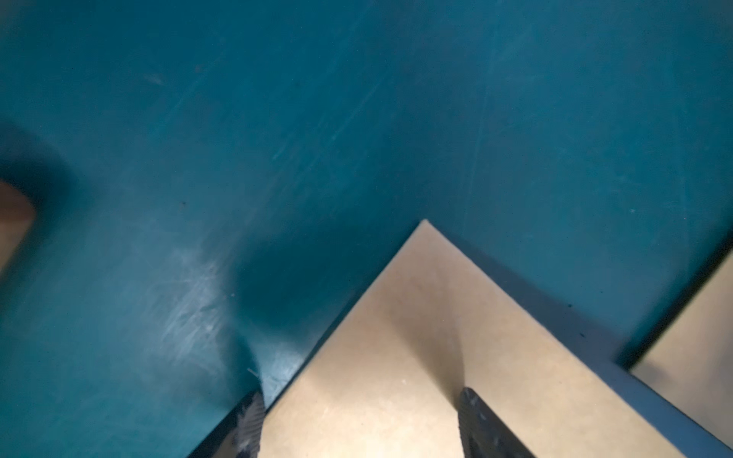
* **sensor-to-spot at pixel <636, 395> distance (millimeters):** 132
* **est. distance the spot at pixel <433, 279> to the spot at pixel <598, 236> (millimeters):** 74
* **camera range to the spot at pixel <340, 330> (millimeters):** 95
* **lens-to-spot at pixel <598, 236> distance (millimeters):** 106
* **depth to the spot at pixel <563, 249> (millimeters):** 105
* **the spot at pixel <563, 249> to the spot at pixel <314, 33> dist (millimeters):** 117
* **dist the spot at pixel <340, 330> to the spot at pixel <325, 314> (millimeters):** 8
